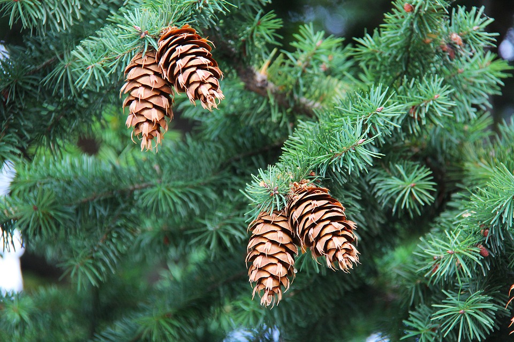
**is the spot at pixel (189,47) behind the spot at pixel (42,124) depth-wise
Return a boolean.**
false

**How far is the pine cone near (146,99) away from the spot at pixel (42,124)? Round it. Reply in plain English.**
Around 14 centimeters.

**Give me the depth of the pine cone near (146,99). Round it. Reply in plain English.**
The camera is 41 centimeters from the pine cone near (146,99).

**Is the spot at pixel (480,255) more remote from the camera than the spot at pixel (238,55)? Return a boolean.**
false

